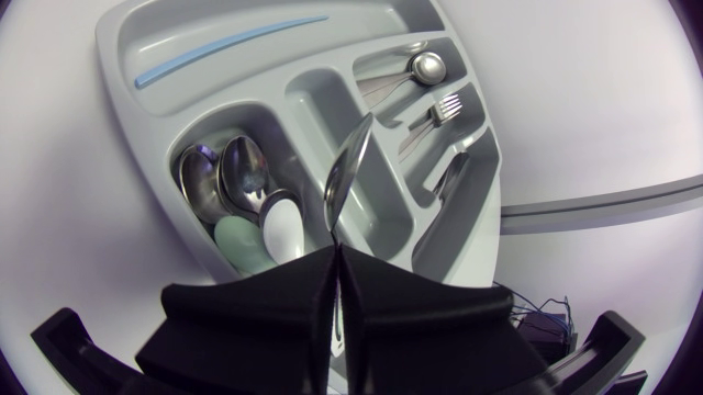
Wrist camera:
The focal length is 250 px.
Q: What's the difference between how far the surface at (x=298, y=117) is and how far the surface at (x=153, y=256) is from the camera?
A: 6 cm.
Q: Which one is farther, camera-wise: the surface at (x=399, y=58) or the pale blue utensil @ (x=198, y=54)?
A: The surface at (x=399, y=58).
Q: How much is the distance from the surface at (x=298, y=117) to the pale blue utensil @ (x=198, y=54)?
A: 8 cm.
